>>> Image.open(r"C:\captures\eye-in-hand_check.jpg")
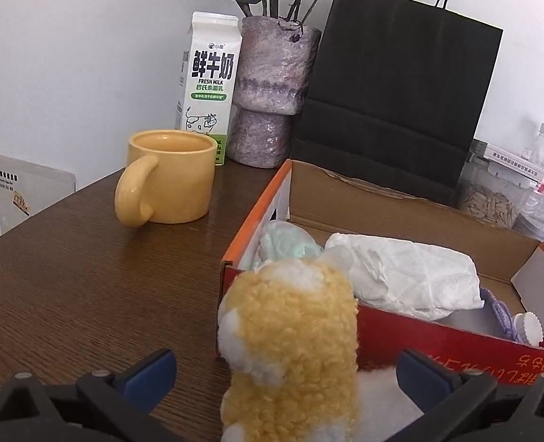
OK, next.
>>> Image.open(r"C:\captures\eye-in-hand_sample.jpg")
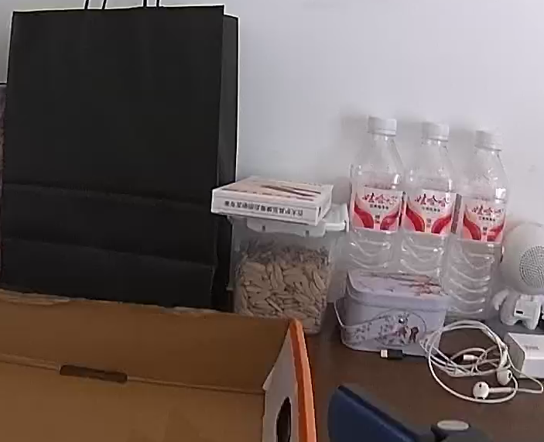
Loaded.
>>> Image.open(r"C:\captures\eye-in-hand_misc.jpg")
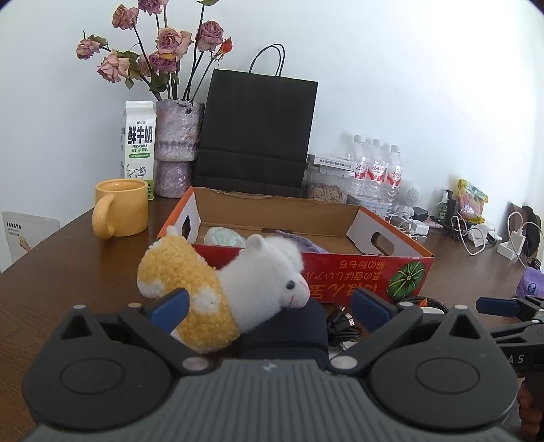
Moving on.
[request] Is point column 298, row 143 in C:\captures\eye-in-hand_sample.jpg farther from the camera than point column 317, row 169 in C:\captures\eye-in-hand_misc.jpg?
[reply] yes
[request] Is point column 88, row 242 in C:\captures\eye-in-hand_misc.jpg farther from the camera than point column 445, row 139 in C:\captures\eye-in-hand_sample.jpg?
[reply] no
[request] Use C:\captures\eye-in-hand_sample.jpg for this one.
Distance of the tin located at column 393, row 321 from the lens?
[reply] 22.2 inches
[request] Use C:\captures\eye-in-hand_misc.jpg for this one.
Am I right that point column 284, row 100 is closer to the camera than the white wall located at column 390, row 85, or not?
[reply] yes
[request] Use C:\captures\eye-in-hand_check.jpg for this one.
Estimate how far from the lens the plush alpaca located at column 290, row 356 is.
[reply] 4.6 inches
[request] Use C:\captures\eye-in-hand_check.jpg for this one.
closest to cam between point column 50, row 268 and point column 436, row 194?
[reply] point column 50, row 268
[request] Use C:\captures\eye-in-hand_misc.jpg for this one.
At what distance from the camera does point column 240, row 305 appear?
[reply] 6.7 inches
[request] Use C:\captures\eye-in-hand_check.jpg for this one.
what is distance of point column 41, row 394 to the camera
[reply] 2.7 inches
